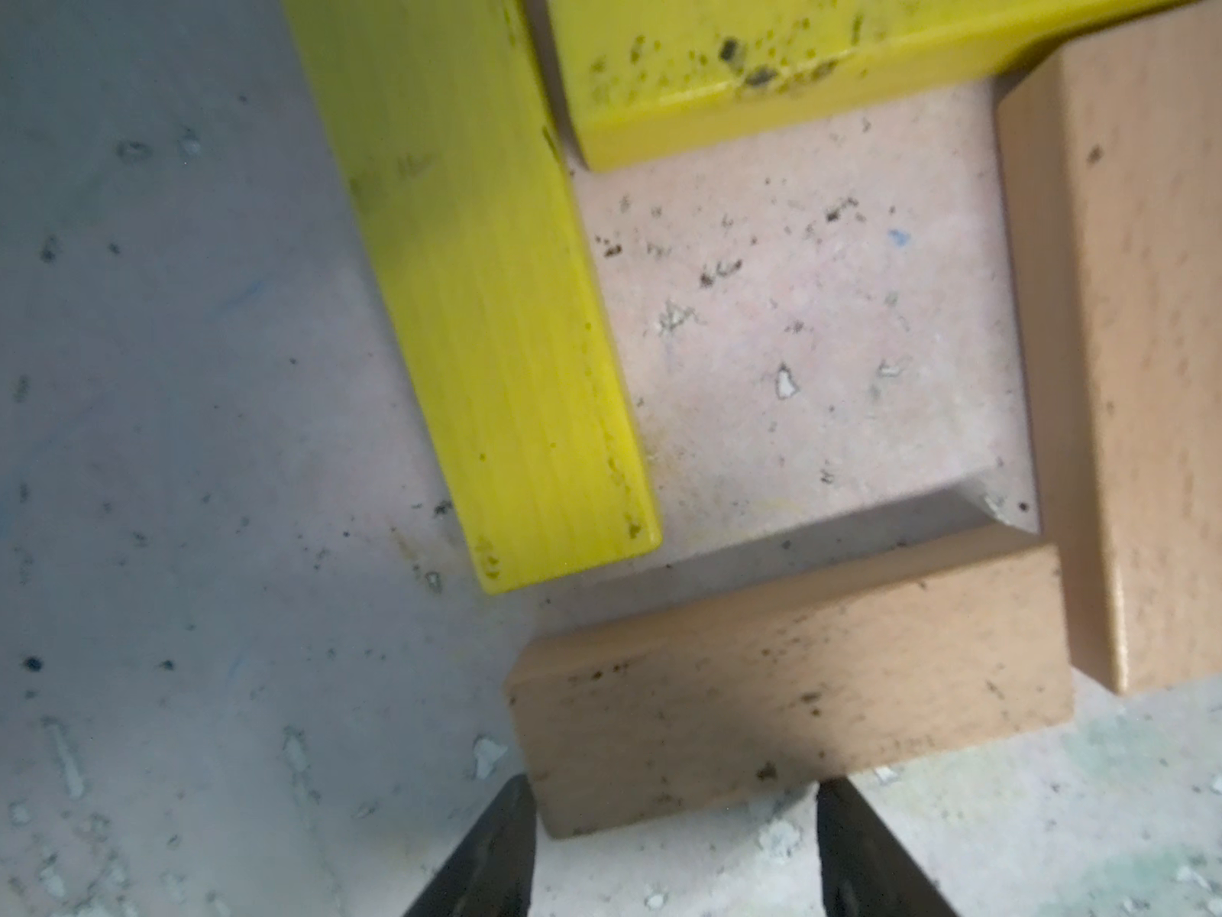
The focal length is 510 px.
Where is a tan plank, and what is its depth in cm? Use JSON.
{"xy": [893, 657], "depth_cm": 8.0}
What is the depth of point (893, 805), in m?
0.100
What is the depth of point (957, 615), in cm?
7.9
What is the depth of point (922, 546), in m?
0.088
